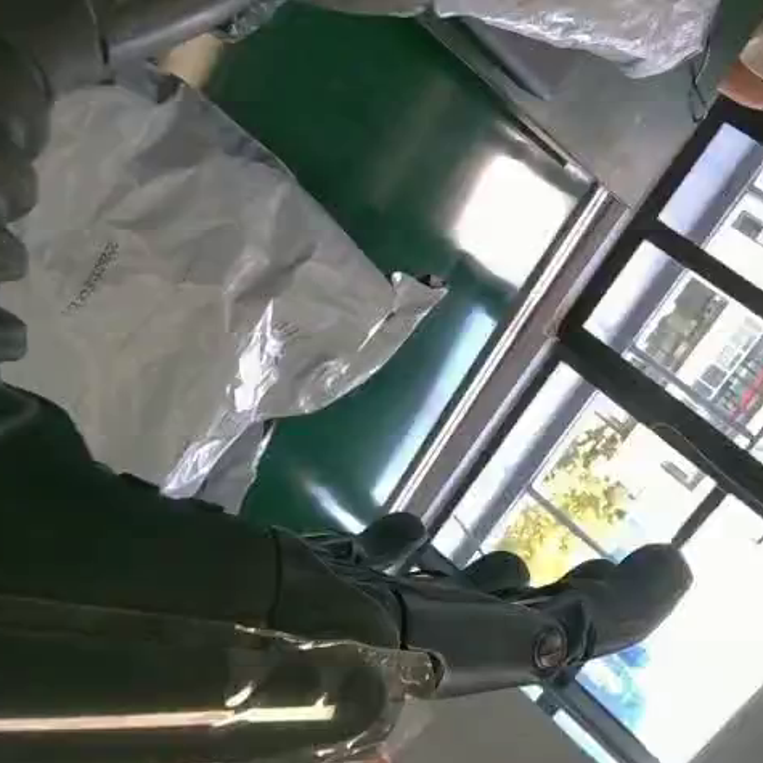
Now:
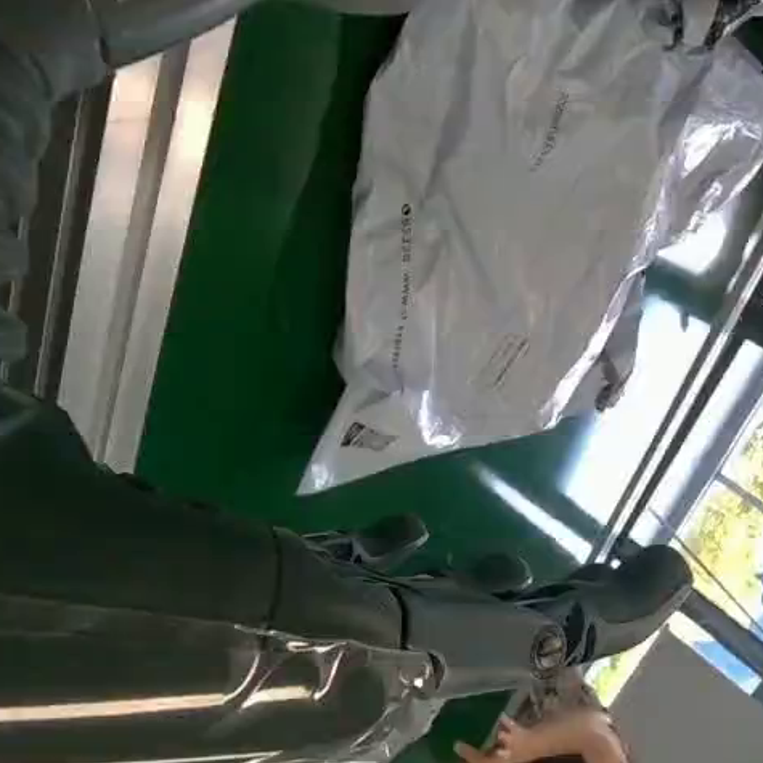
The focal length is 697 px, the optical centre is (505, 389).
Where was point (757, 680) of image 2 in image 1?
[539, 690]
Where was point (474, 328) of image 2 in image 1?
[96, 330]
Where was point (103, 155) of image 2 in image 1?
out of view
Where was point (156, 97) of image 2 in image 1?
out of view
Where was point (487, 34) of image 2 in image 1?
out of view
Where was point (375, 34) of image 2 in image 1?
out of view
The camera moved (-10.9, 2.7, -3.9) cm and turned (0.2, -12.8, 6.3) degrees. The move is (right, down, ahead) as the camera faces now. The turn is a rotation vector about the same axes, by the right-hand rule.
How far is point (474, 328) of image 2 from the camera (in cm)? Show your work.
Same point in image 1: (96, 330)
Lens distortion: small
With the camera's turn undone = (96, 330) rotated by (-0.2, 12.8, -6.3) degrees = (280, 371)
Parallax in x = 280 - 474 = -194 px
Pixels from centre = 280 - 505 = -225 px
Depth = (focal length × move right - pixels from centre × move ahead) / parallax = (697 × (-10.9) - (-225) × (-3.9)) / (-194) = (-7597.3 - 877.5) / (-194) = -8474.8 / (-194) = 43.7 cm
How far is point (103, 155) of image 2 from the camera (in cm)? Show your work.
Same point in image 1: out of view, so can't triangulate
Estimated depth ≈ 26.7 cm
